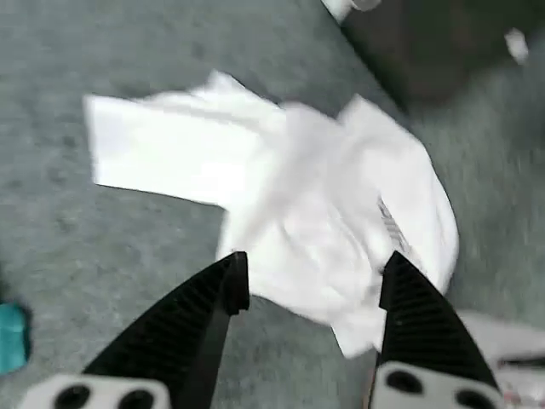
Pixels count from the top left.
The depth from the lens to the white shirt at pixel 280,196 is 12.5 in.
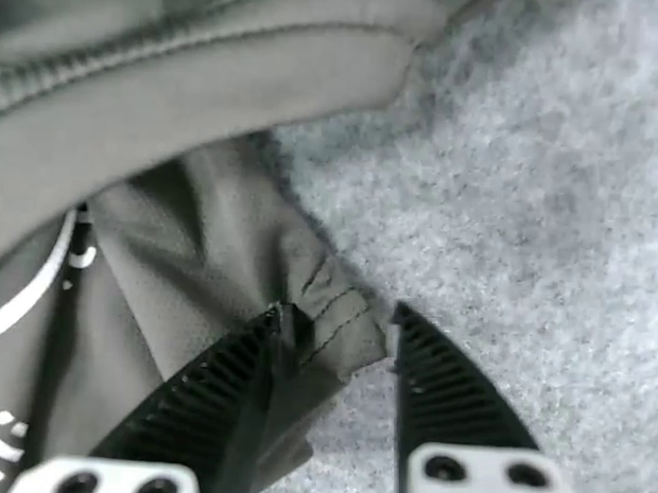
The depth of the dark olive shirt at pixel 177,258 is 4.4 in.
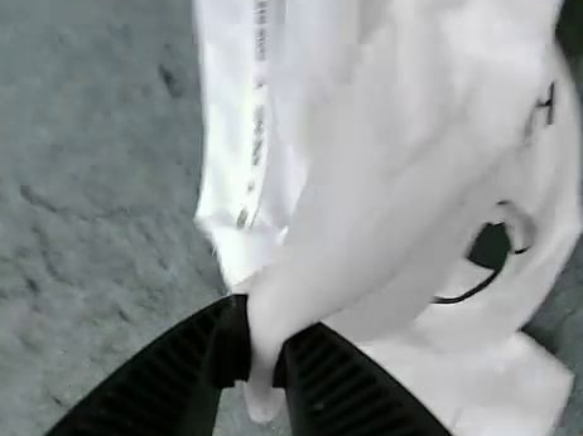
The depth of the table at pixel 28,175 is 12.0 in.
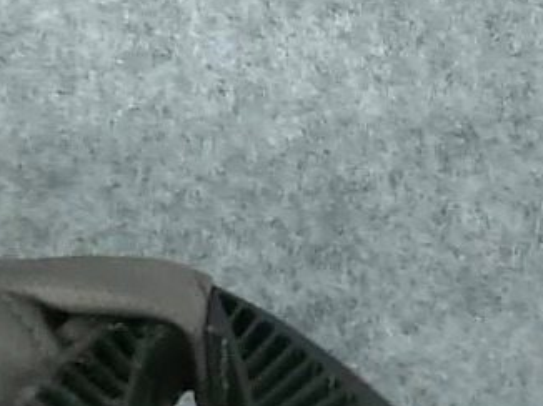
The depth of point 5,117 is 6.2 in.
